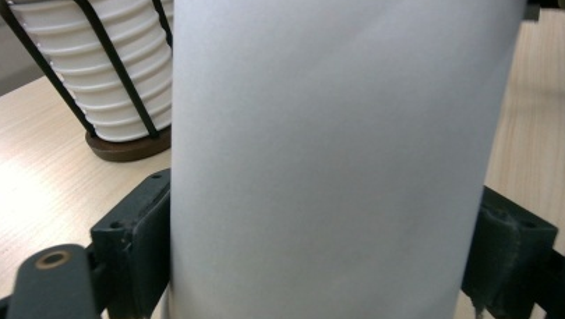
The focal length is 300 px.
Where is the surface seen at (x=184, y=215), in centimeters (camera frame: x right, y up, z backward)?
(-2.1, -1.2, -6.5)

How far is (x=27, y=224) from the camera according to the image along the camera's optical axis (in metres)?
0.213

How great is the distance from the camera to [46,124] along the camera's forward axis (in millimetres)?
323

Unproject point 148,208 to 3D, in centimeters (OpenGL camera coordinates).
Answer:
(-3.2, -1.2, -7.2)

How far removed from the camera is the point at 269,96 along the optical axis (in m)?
0.049

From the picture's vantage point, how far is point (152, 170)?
0.237m

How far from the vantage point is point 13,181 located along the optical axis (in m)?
0.254

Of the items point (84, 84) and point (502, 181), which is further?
point (84, 84)

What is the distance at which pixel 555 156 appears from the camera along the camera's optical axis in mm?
188

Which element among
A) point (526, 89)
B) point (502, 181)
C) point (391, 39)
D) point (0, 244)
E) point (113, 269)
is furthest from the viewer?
point (526, 89)

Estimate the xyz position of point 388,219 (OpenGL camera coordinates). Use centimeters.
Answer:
(1.9, -1.1, -5.4)

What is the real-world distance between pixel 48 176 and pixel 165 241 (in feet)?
0.800

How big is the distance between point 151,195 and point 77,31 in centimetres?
17.4

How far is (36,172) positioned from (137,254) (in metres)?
0.267

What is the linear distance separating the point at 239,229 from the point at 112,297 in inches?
1.44

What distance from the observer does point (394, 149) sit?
0.163ft

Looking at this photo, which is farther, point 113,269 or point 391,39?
point 113,269

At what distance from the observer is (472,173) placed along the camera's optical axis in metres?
0.058

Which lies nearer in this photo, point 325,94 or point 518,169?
point 325,94

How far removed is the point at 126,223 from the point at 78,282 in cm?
1.5

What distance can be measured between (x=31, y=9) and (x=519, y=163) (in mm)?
316

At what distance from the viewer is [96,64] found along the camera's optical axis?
204 millimetres

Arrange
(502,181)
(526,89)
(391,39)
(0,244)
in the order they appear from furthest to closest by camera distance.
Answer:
(526,89) → (0,244) → (502,181) → (391,39)
